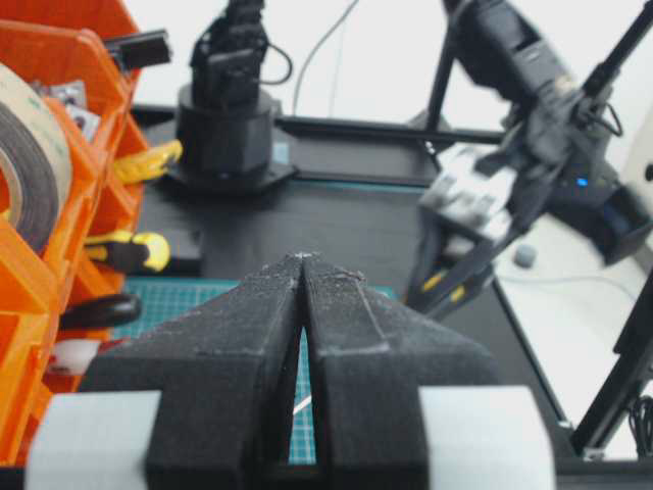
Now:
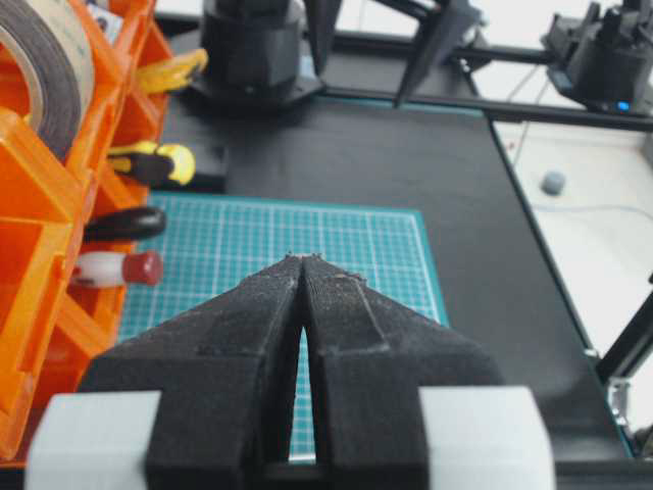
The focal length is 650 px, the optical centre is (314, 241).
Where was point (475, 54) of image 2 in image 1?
[438, 137]
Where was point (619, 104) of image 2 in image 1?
[578, 181]
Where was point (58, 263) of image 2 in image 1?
[34, 353]
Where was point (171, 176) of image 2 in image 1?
[147, 262]
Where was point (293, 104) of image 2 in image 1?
[266, 188]
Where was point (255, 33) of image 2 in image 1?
[228, 122]
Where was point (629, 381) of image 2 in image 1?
[603, 451]
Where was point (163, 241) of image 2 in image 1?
[139, 326]
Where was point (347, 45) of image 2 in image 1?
[318, 131]
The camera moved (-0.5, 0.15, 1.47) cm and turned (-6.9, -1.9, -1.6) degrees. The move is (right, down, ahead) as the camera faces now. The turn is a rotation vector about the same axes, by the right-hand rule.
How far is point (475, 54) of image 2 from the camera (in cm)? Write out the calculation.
Match in image 1: (438, 137)
Lens distortion: small
Without the rotation = (438, 137) rotated by (6.9, 1.9, 1.6) degrees = (468, 58)
Disparity in x = 468 − 475 = -7 px, too small to triangulate
Estimated depth ≈ 99.3 cm
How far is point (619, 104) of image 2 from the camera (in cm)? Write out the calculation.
Match in image 1: (578, 181)
Lens distortion: small
Without the rotation = (578, 181) rotated by (6.9, 1.9, 1.6) degrees = (611, 107)
Disparity in x = 611 − 619 = -8 px, too small to triangulate
Estimated depth ≈ 88.3 cm
